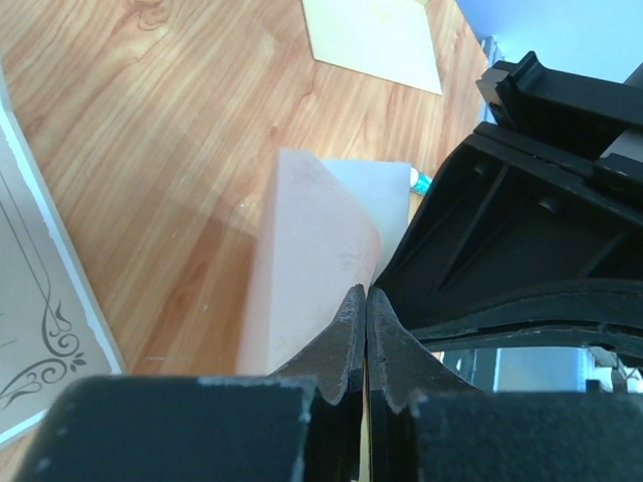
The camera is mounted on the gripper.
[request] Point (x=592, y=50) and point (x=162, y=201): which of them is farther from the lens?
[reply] point (x=592, y=50)
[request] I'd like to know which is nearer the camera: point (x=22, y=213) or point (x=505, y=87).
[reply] point (x=505, y=87)
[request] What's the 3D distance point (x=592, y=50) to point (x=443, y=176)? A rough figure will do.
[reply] ~703 millimetres
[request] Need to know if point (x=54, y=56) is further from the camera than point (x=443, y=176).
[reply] yes
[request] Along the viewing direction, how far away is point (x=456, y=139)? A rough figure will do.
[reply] ~528 millimetres
